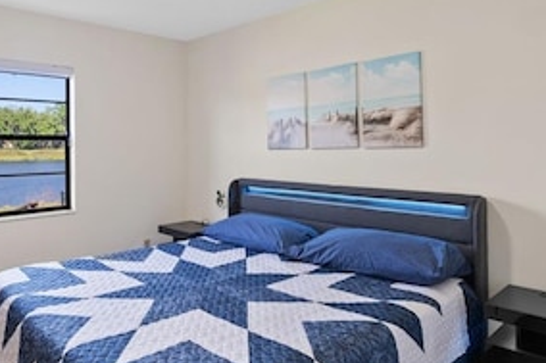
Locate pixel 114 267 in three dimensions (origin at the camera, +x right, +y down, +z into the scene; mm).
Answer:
(-952, 502, 2671)

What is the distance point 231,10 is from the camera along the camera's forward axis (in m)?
3.68

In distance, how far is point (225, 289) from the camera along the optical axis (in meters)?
2.37

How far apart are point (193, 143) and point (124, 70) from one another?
1.02 meters

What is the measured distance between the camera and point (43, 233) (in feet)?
12.1

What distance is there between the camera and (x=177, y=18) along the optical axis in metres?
3.82

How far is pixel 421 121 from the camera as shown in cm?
303

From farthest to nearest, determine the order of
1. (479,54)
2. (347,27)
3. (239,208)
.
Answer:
(239,208) → (347,27) → (479,54)

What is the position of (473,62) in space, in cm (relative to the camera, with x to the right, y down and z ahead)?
(114, -71, 282)

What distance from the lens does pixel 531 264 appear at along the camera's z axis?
2690 mm

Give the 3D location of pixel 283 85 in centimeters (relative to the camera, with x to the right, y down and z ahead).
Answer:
(6, -79, 375)

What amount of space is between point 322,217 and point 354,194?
0.97 feet

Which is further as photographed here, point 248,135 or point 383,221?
point 248,135

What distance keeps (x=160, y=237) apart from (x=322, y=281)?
8.14ft

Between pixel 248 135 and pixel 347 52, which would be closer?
pixel 347 52

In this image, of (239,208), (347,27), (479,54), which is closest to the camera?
(479,54)

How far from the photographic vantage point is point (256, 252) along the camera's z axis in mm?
3216

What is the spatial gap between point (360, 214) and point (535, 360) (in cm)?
127

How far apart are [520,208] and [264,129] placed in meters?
1.98

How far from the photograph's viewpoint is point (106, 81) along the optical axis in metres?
4.02

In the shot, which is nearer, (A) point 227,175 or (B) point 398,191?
(B) point 398,191

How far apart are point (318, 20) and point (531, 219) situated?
1957 mm

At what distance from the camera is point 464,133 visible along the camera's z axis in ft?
9.45
